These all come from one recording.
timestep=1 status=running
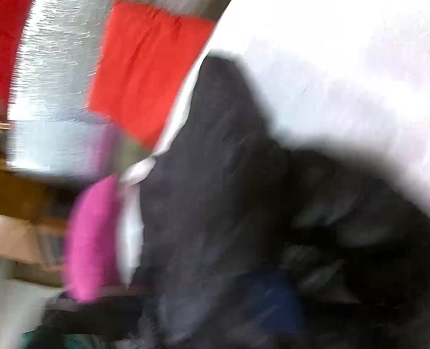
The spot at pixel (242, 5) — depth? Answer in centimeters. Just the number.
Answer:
29.4
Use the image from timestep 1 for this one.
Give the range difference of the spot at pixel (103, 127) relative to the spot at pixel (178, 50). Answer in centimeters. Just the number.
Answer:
28.4
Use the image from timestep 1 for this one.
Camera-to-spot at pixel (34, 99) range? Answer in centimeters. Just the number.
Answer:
58.3
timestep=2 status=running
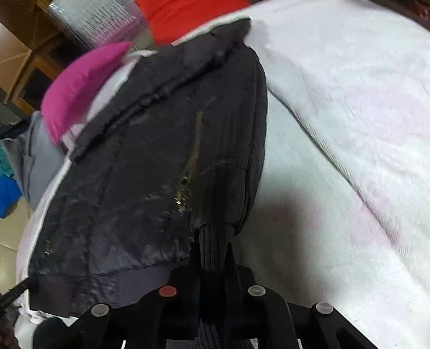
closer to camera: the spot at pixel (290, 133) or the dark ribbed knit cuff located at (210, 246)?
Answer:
dark ribbed knit cuff located at (210, 246)
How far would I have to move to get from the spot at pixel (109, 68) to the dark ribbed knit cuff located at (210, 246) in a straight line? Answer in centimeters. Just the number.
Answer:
74.2
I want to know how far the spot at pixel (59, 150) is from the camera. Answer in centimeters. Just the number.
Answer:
72.0
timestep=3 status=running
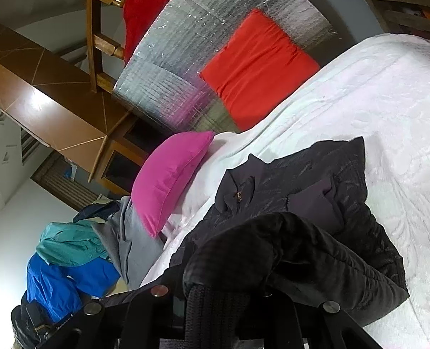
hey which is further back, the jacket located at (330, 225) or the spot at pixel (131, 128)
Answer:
spot at pixel (131, 128)
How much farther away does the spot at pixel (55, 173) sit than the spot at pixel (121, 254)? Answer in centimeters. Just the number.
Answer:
269.6
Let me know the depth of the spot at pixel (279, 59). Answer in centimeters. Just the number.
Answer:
70.0
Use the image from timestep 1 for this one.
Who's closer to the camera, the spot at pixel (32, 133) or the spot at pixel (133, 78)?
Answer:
spot at pixel (133, 78)
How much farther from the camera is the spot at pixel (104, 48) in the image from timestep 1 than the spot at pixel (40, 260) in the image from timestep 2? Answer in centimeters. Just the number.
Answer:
28.0
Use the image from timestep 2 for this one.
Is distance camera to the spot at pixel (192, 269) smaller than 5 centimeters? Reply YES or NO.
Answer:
NO
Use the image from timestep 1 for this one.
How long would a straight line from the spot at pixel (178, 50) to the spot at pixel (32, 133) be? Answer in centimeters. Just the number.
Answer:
67.7
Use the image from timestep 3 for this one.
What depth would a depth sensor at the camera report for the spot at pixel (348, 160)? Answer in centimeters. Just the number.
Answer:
28.4
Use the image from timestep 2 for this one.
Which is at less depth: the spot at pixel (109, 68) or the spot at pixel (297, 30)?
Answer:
spot at pixel (297, 30)
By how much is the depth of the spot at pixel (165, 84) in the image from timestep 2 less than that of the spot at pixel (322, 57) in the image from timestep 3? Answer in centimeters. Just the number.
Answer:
41.2
